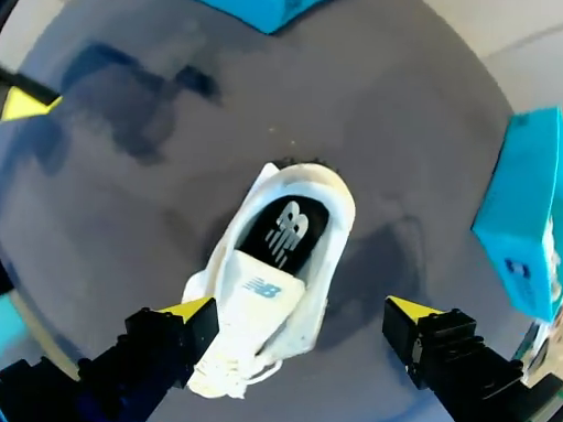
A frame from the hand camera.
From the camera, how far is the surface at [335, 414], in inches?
about 11.1 in

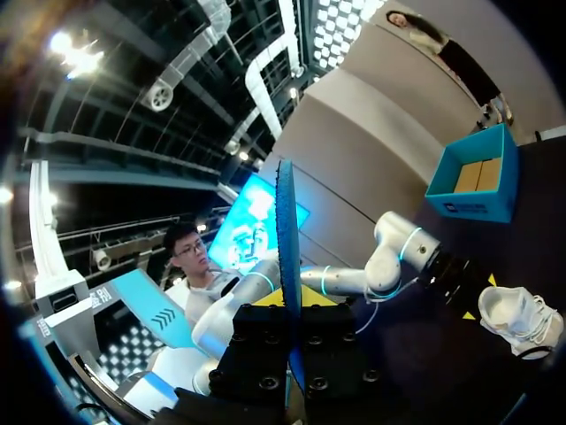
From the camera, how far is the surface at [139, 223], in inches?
about 188.5 in

